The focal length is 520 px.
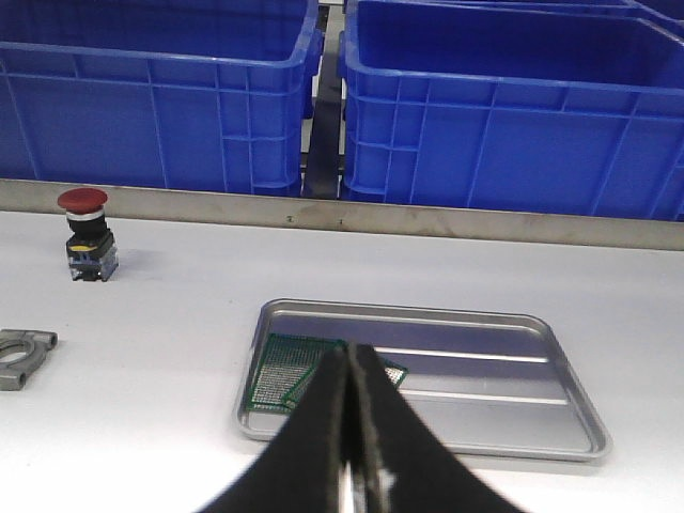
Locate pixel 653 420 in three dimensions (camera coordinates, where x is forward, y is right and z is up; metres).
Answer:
(0.362, 0.214, -0.120)

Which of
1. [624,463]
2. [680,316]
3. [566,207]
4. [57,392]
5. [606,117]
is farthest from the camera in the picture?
[566,207]

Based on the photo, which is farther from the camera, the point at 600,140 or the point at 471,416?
the point at 600,140

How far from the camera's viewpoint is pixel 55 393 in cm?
35.0

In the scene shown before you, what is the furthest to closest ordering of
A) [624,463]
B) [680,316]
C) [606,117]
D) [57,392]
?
[606,117] → [680,316] → [57,392] → [624,463]

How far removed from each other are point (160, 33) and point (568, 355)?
0.699 m

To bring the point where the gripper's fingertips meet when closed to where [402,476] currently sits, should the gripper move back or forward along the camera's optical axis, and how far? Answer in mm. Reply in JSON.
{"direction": "back", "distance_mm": 48}

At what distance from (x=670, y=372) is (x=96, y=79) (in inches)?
22.12

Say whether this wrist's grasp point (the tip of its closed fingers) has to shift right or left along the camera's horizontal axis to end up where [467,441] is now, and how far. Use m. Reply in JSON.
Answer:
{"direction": "right", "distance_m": 0.078}

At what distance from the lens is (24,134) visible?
546 millimetres

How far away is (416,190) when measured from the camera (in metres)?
0.580

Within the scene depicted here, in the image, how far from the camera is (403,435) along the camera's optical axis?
0.258ft

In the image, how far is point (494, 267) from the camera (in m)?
0.538

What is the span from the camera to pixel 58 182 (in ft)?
1.904

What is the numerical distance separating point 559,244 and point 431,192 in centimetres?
15.9

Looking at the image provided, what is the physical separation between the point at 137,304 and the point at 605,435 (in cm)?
36.2

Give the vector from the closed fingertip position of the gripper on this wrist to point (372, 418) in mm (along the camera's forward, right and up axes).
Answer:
(-33, 2, 4)

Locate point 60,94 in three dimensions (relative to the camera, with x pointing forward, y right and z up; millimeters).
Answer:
(523, -274, 147)

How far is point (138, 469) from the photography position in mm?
303

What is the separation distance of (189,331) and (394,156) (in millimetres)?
277

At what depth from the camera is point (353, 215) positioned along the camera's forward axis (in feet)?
1.921

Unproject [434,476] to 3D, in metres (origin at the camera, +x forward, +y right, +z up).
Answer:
(0.068, 0.012, -0.030)

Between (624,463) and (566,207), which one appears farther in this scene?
(566,207)

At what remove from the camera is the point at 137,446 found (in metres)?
0.317

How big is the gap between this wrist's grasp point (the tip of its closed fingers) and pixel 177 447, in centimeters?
24.2

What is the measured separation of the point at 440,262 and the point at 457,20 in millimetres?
413

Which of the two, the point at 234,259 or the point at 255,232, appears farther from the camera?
the point at 255,232
